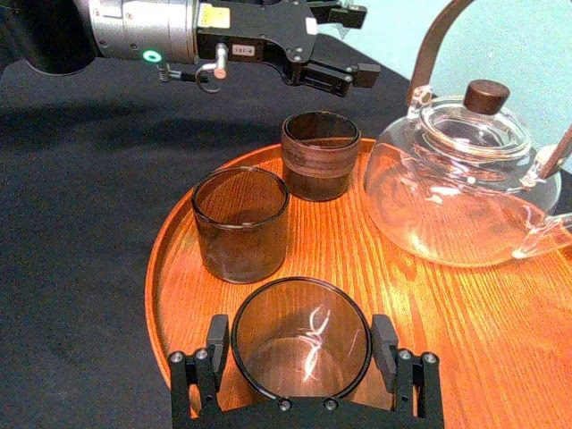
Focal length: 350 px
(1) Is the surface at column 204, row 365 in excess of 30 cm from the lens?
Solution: No.
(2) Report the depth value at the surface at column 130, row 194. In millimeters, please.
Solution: 338 mm.
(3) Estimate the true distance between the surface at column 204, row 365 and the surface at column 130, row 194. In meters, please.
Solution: 0.238 m.
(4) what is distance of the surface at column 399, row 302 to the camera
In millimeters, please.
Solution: 251 mm.
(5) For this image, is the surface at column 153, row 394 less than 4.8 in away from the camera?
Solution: No.
